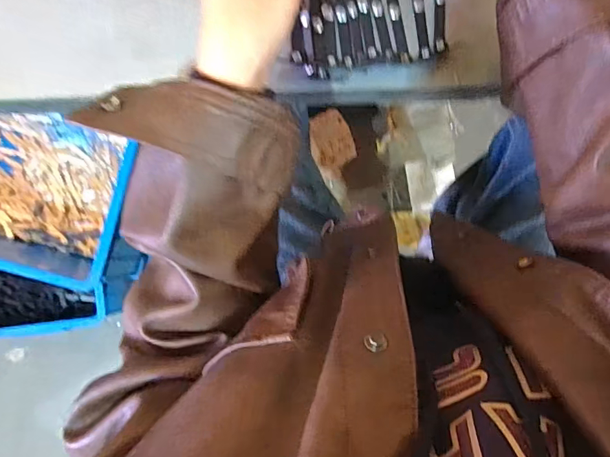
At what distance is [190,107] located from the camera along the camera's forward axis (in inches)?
10.04

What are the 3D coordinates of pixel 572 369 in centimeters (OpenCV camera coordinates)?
(12.0, 6.4, 18.0)

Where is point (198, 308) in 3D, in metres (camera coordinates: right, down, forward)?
(-0.064, 0.051, 0.287)

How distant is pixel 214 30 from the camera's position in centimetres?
26.4

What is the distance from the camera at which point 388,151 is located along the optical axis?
3.413 feet

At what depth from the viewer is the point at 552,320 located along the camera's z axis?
0.668 feet

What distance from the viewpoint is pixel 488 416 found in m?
0.16

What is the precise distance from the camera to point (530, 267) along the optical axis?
256 millimetres

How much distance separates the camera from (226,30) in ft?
0.85

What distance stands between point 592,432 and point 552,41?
218mm

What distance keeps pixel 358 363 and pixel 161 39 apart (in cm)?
29.2

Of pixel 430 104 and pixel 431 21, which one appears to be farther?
pixel 430 104

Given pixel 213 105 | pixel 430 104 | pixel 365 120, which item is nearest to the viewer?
pixel 213 105

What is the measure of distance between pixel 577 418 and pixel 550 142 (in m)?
0.19

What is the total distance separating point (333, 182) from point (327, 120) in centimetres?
15.5

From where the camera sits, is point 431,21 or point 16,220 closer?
point 431,21

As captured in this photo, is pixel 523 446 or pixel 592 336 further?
pixel 592 336

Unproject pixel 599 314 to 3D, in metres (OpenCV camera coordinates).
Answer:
(0.146, 0.042, 0.198)

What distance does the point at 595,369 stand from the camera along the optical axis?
17.7 cm

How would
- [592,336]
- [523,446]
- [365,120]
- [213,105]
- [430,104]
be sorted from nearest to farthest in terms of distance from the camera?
1. [523,446]
2. [592,336]
3. [213,105]
4. [430,104]
5. [365,120]

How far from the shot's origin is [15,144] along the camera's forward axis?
100.2 cm

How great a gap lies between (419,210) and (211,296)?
805 mm

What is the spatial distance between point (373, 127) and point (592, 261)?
0.93m
